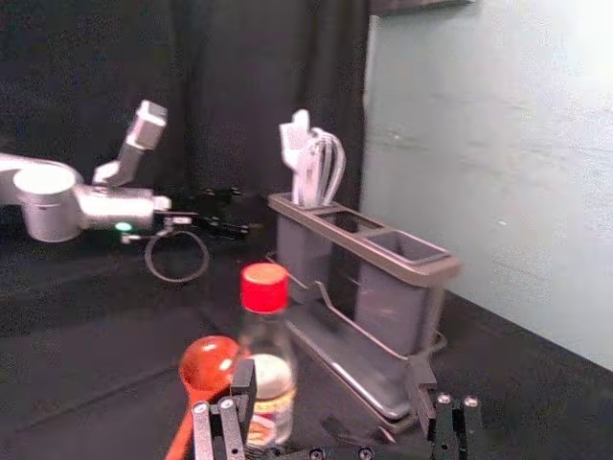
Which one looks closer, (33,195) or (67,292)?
(33,195)

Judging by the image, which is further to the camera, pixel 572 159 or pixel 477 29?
pixel 477 29

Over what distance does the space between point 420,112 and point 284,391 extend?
83.0cm

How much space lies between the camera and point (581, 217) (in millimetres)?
699

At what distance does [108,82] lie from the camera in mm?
780

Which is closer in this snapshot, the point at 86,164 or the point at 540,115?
the point at 540,115

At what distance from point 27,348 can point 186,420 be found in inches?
8.57

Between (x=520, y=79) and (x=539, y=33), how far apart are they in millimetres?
81

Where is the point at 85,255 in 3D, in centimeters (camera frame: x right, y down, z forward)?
(-36.4, 4.0, 61.9)

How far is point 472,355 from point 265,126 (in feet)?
2.509

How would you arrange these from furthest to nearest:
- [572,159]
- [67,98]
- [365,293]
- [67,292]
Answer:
1. [67,98]
2. [572,159]
3. [67,292]
4. [365,293]

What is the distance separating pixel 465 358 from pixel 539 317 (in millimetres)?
455

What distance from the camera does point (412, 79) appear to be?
929 mm

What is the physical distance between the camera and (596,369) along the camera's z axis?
0.442 meters

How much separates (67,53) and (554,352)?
96.3 centimetres

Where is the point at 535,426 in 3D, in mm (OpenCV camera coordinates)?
(225, 192, 365)

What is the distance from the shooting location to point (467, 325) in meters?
0.514

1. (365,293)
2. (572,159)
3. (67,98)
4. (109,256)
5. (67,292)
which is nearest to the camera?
(365,293)

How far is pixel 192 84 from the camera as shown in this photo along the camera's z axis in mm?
881

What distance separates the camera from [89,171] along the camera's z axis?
829 mm

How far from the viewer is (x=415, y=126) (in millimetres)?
950

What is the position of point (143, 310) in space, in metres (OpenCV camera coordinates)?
(-0.214, 0.104, 0.494)

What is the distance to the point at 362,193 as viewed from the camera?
3.744 ft
